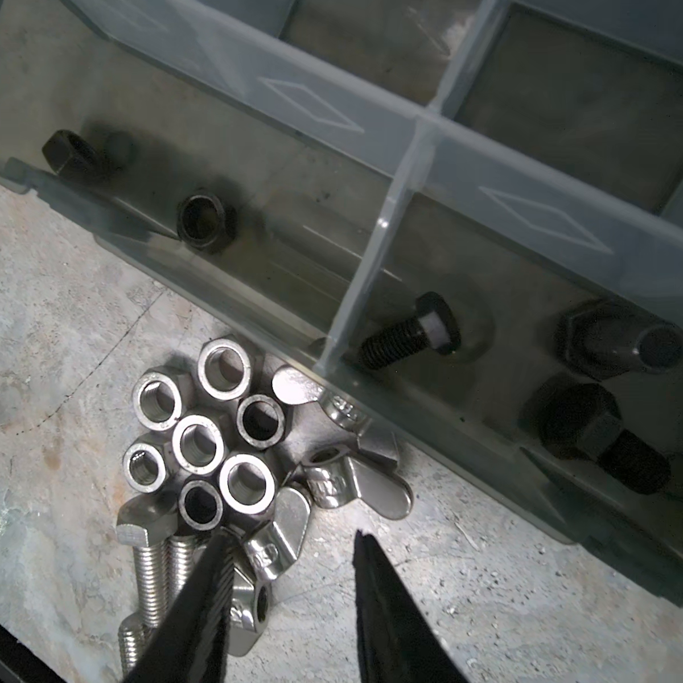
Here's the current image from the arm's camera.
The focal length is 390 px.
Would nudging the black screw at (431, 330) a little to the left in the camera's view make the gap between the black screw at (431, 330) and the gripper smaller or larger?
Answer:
Smaller
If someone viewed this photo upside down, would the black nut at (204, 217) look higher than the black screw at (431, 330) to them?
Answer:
No
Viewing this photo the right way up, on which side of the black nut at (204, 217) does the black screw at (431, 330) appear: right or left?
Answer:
Right
